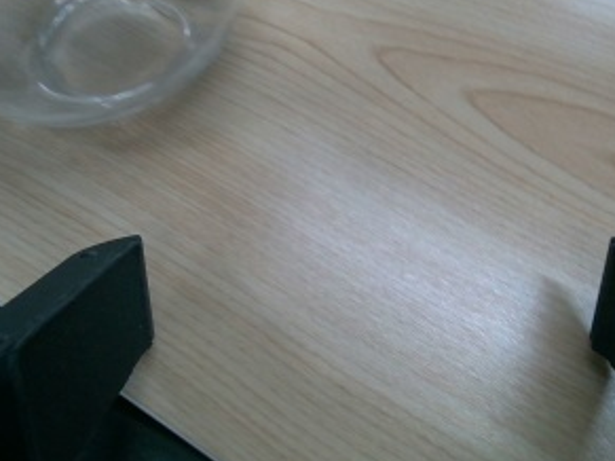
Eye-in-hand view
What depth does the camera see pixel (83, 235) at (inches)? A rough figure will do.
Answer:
Around 5 inches.
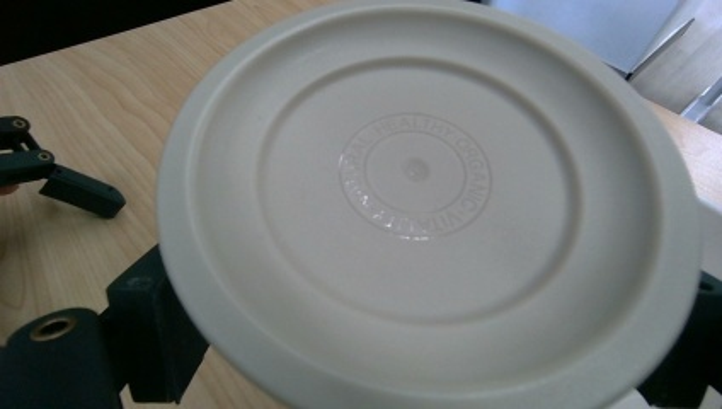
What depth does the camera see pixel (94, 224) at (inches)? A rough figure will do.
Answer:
Around 9 inches.
